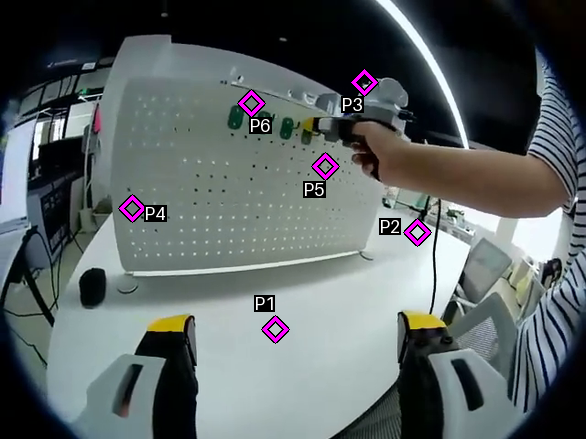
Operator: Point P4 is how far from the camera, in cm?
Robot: Roughly 25.1 cm.
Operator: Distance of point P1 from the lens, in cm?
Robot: Roughly 28.5 cm.
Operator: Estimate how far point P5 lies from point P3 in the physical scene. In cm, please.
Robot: Roughly 333.7 cm.
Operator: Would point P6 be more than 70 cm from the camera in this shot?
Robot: Nope.
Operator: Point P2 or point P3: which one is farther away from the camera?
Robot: Point P3.
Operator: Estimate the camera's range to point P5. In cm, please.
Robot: Roughly 43.4 cm.
